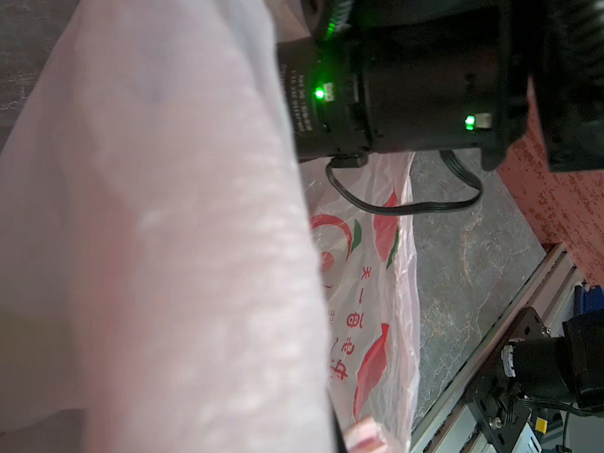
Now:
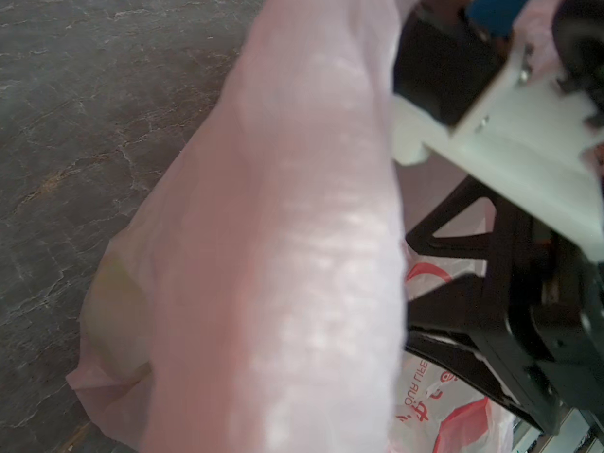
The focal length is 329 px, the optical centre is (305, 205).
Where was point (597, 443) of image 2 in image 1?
[481, 437]
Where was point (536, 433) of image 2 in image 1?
[431, 433]
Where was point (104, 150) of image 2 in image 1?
out of view
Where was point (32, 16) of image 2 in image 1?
out of view
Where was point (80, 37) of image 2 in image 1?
out of view
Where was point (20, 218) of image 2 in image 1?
out of view
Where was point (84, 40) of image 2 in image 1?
out of view
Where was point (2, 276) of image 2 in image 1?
out of view
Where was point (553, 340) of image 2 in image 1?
moved
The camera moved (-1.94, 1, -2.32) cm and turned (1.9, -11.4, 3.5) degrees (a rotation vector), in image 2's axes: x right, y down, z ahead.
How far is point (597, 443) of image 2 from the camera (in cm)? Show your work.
In image 1: (481, 437)
Lens distortion: small, but non-square pixels can throw off triangulation
Depth ≈ 31.7 cm
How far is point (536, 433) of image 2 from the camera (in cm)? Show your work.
In image 1: (431, 433)
Lens distortion: small, but non-square pixels can throw off triangulation
Depth ≈ 30.4 cm
